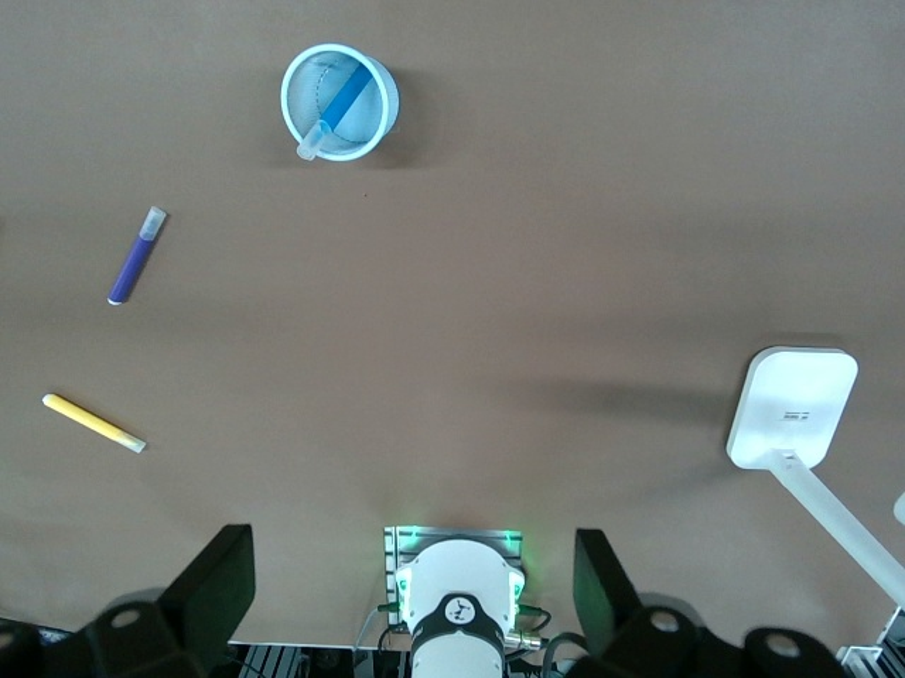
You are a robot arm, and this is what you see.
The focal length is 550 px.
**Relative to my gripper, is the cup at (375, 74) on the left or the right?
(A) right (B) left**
B

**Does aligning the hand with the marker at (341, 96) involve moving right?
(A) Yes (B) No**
B

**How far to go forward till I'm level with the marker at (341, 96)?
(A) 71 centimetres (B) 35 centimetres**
B

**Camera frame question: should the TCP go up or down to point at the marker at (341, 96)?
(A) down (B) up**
B

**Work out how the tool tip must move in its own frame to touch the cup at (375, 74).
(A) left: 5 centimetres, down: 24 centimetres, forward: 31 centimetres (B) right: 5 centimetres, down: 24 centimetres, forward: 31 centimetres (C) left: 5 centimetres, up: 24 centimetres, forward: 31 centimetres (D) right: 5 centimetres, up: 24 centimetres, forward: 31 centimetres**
C

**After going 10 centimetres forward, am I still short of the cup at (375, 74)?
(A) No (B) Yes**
B

